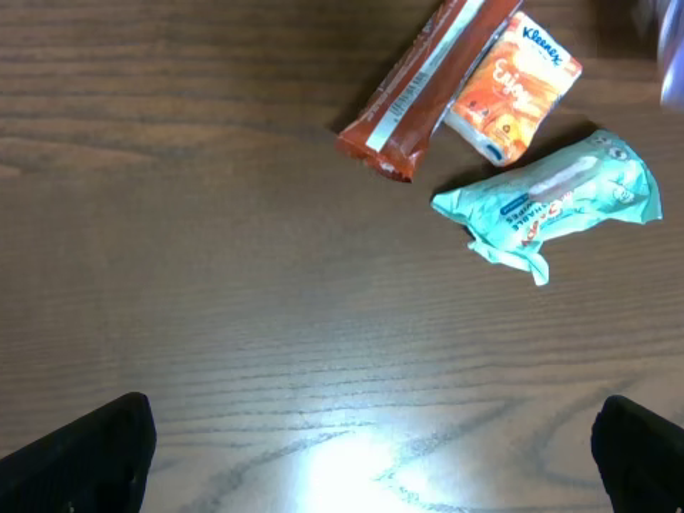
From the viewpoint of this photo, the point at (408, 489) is 0.29 meters away.
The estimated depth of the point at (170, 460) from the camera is 0.28 meters.
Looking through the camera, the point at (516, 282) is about 0.30 meters away.
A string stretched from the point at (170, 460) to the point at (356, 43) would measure 0.28 meters.
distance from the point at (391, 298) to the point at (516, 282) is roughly 0.08 meters
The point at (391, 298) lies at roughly 0.29 meters from the camera.
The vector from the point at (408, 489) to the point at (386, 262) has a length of 0.15 meters.
